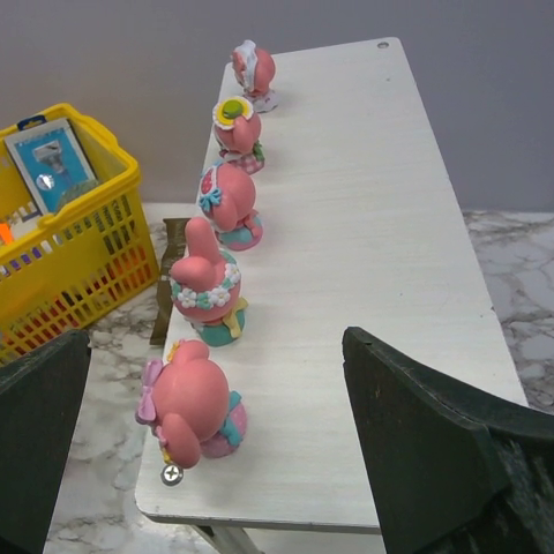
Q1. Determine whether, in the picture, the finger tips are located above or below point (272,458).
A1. above

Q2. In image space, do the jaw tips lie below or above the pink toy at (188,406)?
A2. above

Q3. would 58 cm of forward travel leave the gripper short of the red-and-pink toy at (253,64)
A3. no

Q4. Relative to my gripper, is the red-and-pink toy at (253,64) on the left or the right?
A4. right

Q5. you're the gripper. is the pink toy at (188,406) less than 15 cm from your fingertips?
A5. yes

